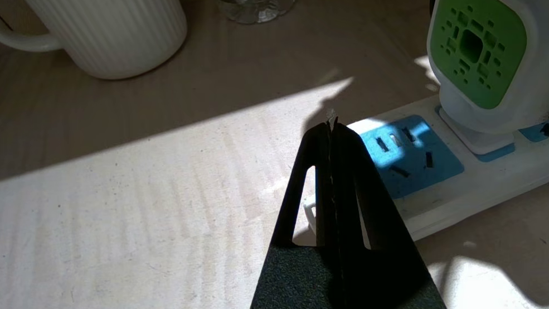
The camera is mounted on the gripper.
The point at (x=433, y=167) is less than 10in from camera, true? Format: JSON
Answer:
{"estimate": true}
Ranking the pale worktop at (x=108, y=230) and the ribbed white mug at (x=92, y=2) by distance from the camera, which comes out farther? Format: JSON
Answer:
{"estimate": "ribbed white mug"}
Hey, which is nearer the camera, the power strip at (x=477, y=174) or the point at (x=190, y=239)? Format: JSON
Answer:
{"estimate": "power strip at (x=477, y=174)"}
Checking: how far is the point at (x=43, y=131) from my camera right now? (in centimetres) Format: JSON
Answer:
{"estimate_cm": 26.5}
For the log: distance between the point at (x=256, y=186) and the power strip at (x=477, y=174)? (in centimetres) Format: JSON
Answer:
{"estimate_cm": 11.2}
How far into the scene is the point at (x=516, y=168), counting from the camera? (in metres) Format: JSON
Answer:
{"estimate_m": 0.156}
